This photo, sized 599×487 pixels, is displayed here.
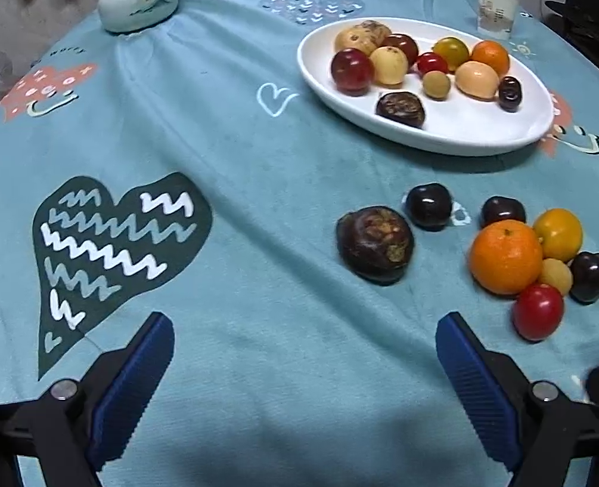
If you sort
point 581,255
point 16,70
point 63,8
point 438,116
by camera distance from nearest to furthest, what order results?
point 581,255 → point 438,116 → point 63,8 → point 16,70

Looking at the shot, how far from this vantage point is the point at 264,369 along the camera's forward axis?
0.17m

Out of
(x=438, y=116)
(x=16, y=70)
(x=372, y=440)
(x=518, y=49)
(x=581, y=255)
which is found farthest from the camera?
(x=16, y=70)

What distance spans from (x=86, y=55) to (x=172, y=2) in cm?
16.6

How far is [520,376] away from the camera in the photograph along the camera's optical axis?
7.9 cm

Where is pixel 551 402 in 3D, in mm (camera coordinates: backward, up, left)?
(-66, -39, -59)

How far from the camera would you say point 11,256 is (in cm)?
21.2

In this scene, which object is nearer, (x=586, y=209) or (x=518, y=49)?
(x=586, y=209)

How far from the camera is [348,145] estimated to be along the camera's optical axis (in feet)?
0.89

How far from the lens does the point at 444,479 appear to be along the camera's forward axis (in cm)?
13.6

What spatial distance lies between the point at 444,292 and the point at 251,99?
0.776 ft

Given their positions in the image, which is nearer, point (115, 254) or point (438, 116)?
point (115, 254)

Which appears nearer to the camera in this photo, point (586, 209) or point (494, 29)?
point (586, 209)

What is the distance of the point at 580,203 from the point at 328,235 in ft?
0.70

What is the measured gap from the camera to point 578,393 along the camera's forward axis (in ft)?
0.50

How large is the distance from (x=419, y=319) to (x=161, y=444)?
0.15m

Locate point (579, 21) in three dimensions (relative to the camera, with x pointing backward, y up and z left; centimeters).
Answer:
(-79.5, 72.6, -95.6)

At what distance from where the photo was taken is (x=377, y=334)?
18.4cm

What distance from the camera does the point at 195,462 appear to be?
0.15 meters

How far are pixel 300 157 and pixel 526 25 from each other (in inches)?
20.61

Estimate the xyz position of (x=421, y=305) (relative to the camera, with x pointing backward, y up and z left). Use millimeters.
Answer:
(-195, -35, -67)

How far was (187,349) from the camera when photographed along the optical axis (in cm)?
18.1

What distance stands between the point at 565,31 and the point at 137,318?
58.90 inches
